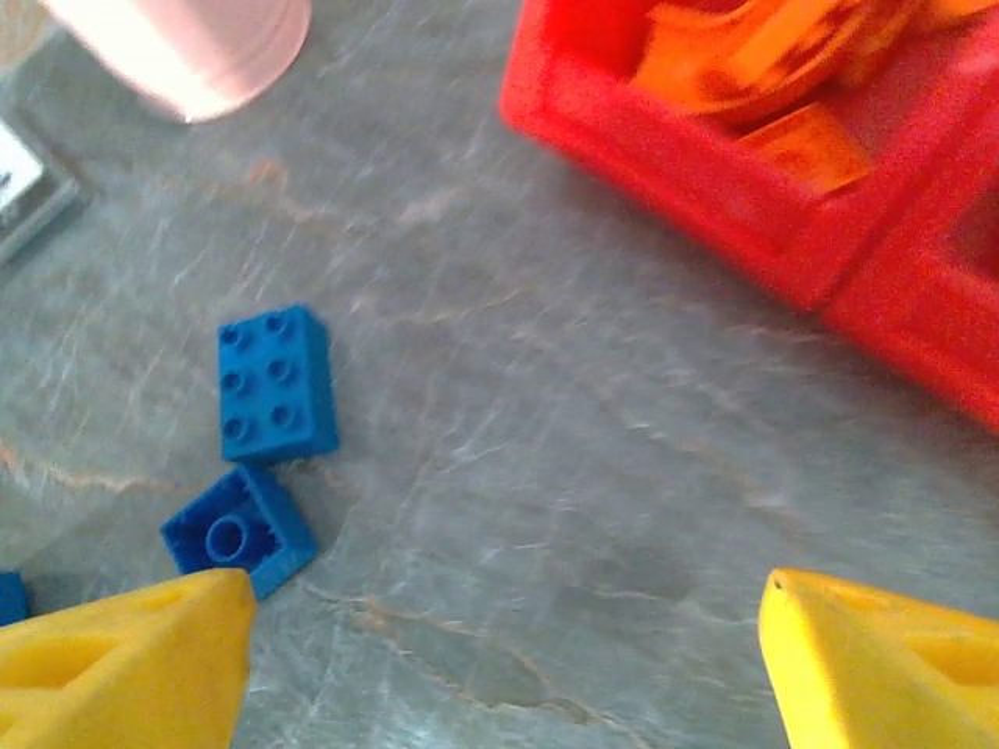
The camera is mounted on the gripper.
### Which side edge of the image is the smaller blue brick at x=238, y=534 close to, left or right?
left

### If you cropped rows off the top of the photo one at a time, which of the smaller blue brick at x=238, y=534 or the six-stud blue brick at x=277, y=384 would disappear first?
the six-stud blue brick

